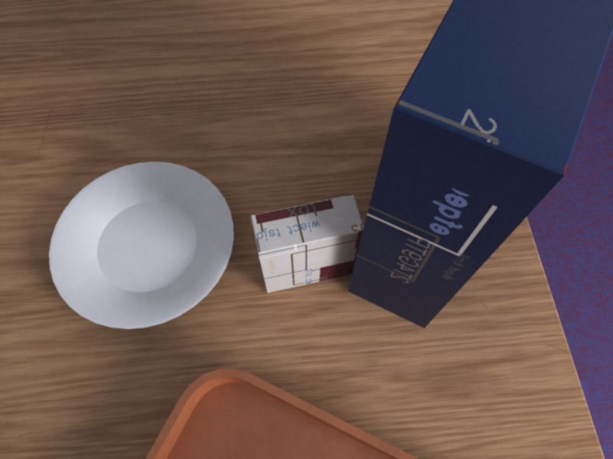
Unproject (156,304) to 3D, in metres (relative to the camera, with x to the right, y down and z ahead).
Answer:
(-0.111, 0.056, 0.360)

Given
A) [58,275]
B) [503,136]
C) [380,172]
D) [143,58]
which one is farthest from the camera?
[143,58]

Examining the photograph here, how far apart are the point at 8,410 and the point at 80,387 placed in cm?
5.0

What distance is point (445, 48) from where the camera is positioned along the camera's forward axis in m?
0.190

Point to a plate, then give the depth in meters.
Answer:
[141, 245], 0.388 meters

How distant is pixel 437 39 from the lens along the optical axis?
0.629 feet

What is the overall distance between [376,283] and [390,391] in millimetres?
80

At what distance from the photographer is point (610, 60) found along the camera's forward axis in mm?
1344

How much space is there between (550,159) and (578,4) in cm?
8.1

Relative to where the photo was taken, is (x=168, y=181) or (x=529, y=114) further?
(x=168, y=181)

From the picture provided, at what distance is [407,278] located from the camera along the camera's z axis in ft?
0.986

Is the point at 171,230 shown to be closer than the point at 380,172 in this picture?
No

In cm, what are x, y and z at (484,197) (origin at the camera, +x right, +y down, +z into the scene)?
(7.2, -1.3, 19.7)

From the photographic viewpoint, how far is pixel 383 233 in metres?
0.266

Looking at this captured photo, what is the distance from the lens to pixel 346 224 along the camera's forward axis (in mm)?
311

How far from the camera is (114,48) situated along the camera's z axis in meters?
0.483

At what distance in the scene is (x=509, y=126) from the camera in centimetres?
17.4

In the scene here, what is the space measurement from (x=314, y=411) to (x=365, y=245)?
0.112m
